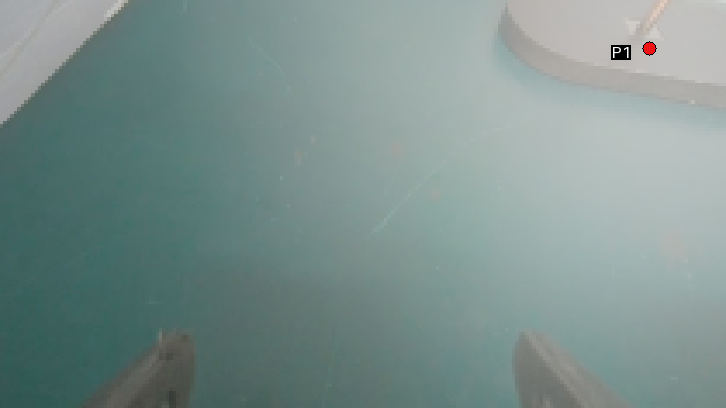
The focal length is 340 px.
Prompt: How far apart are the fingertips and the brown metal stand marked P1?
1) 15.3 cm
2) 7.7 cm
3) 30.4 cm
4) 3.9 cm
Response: 3

